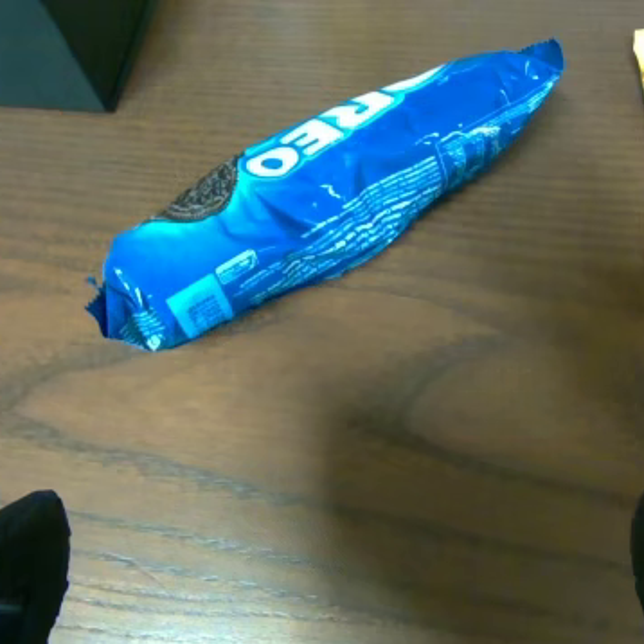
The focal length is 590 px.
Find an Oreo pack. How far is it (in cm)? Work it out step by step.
Position in the image: (331, 180)
Endpoints: (89, 308), (557, 86)
Span in pixels = √((557 − 89)² + (308 − 86)²) = 518 px
Actual span ≈ 17.4 cm
Depth = focal length × actual span / span in pixels = 590 × 17.4 / 518 = 19.8 cm
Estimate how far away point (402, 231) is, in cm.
21.7
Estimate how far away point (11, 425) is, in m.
0.206
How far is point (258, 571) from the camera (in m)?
0.183
